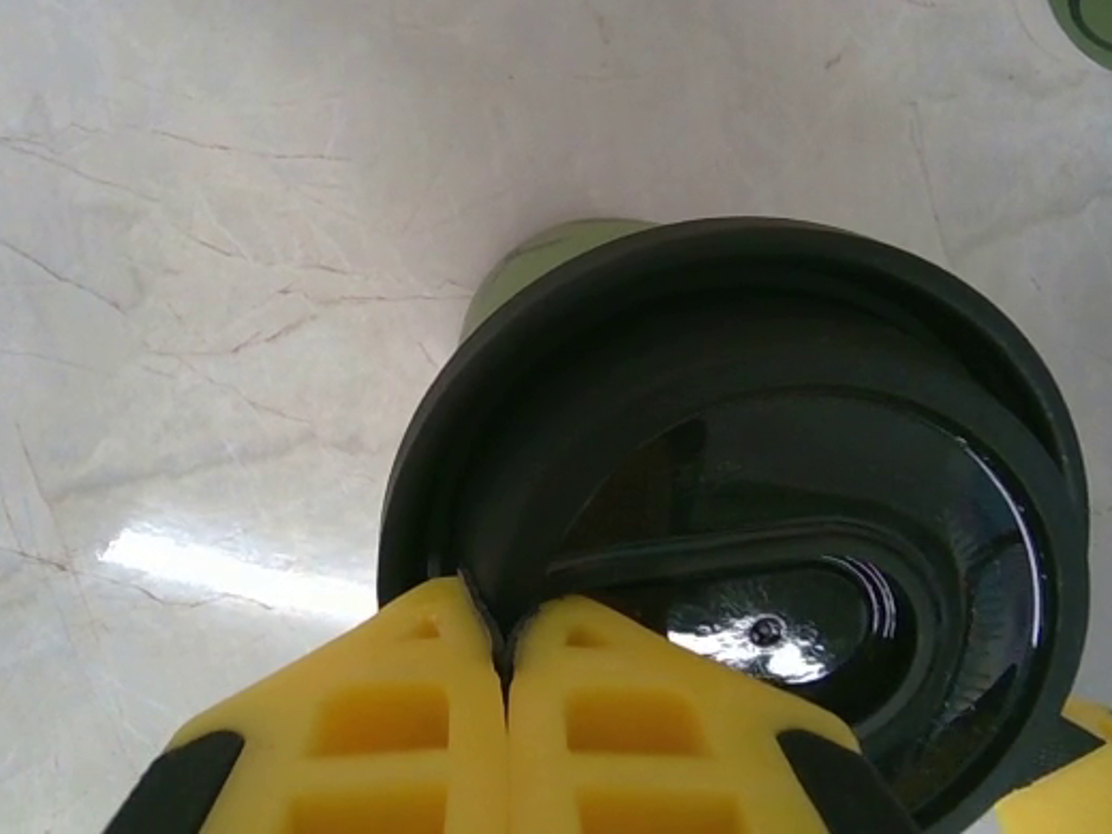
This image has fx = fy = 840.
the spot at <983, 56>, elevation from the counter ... 0.0 centimeters
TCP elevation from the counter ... 11.8 centimeters
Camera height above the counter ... 20.3 centimeters
